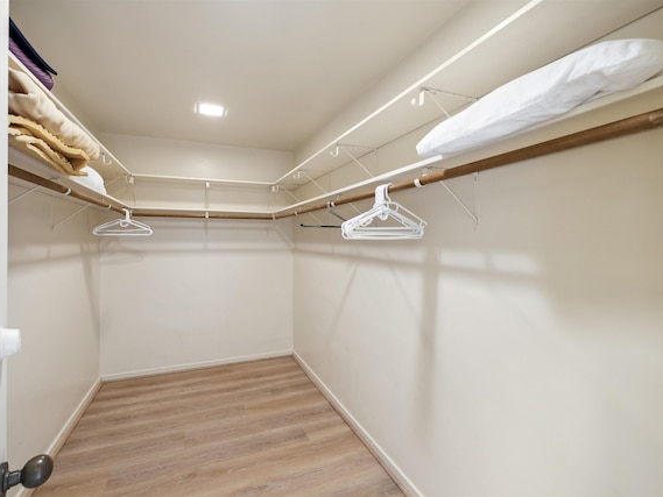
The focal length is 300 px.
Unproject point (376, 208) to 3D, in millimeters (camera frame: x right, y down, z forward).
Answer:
(200, -176, 1345)

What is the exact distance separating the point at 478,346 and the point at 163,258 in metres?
3.00

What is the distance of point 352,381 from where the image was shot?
2312mm

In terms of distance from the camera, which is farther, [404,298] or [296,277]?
[296,277]

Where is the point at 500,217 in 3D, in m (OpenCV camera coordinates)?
(0.67, -0.12, 1.21)

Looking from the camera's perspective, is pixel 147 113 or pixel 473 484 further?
pixel 147 113

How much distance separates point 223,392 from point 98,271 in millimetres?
1670

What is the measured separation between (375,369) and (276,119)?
2.17 metres

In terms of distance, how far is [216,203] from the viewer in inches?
130

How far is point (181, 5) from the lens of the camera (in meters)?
1.33

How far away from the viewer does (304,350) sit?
3.28m

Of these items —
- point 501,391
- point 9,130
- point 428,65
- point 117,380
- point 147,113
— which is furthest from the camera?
point 117,380

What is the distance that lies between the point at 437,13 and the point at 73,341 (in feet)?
10.3

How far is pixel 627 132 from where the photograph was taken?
29.0 inches

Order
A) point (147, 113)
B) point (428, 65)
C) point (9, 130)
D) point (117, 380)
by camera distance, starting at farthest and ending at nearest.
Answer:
point (117, 380)
point (147, 113)
point (428, 65)
point (9, 130)

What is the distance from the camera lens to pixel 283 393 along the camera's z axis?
2.74m

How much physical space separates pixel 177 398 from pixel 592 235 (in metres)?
3.07

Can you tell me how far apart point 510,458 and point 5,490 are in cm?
150

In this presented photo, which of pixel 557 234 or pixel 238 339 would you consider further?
pixel 238 339

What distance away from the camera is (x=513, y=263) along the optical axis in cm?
117

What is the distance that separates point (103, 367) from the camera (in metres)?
2.90

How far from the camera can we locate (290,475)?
1814mm

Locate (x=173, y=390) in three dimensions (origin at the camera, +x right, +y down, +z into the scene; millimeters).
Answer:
(-1487, 1331, 2763)
